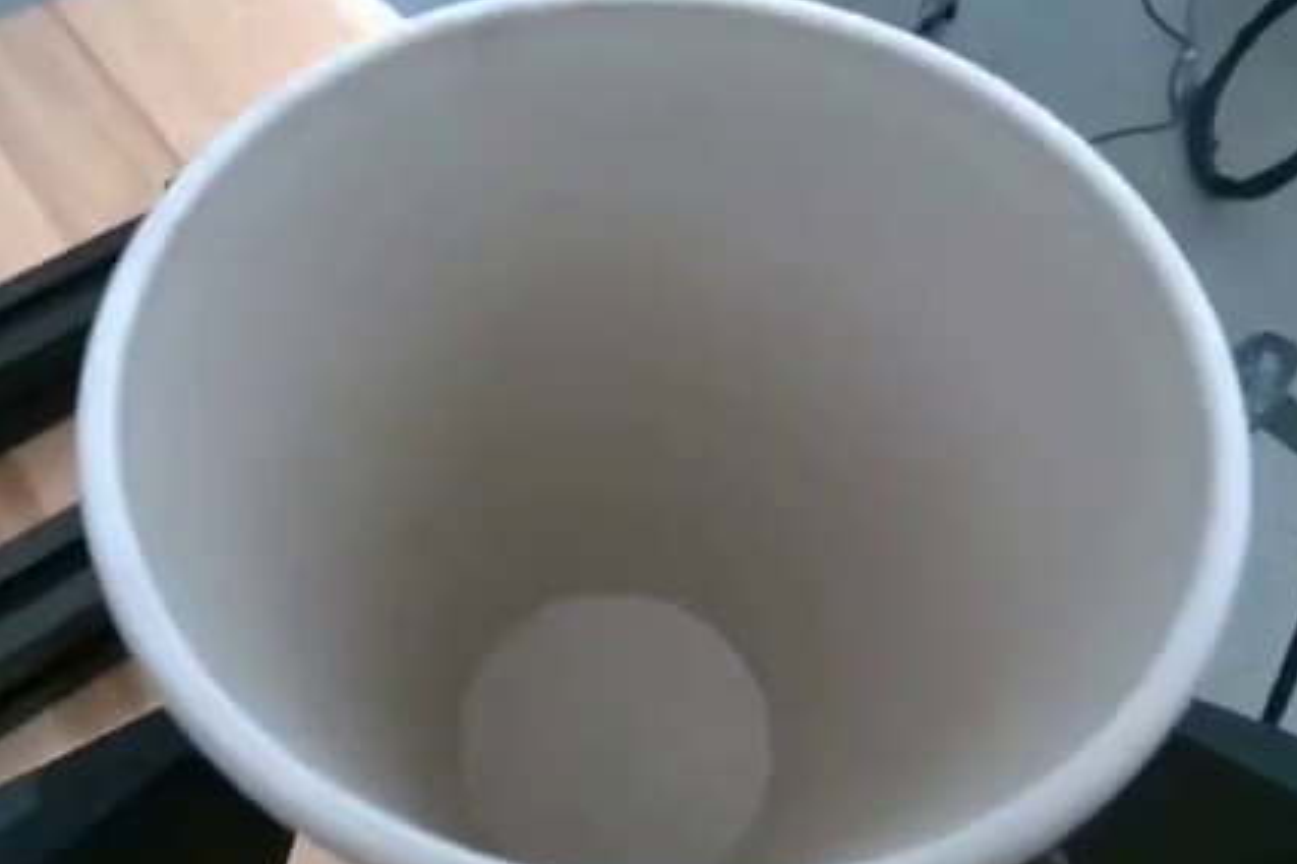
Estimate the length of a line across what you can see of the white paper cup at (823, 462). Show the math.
Physical size ≈ 7.7 cm
Opposite edges: (80, 462), (1249, 462)
Apparent size = 1249 - 80 = 1169 px
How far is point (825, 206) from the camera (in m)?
0.09
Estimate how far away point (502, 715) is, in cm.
14.5
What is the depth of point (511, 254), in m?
0.10
